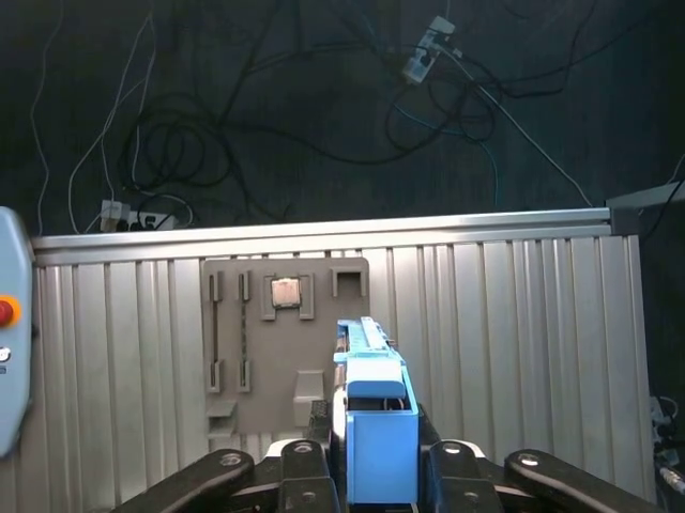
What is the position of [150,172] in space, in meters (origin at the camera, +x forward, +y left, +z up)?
(1.354, 0.618, 0.286)

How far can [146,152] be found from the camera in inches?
53.42

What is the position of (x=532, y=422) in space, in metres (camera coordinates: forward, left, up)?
(0.548, -0.247, -0.210)

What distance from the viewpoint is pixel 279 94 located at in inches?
54.25

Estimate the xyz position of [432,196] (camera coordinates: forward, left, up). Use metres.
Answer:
(1.404, -0.299, 0.217)

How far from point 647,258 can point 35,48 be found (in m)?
2.111

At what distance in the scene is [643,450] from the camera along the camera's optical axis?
1.810ft

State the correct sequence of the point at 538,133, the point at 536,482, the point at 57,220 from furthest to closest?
the point at 538,133, the point at 57,220, the point at 536,482

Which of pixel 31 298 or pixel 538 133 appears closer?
pixel 31 298

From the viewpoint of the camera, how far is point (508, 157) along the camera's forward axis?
4.654 ft

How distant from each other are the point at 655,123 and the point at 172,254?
1.637 meters

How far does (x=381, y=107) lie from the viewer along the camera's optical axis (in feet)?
4.580

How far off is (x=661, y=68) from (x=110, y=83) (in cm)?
185.0

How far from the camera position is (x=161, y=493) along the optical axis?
0.299 ft

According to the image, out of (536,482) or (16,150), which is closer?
(536,482)

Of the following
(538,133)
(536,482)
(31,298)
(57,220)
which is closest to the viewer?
(536,482)

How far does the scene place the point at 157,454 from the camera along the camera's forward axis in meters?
0.528

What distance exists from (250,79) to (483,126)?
0.784 meters

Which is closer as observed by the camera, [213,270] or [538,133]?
[213,270]

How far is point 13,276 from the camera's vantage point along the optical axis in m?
0.491

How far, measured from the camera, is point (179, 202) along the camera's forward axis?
1353mm

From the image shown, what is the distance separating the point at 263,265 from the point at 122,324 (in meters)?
0.194

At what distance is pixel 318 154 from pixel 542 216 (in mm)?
939
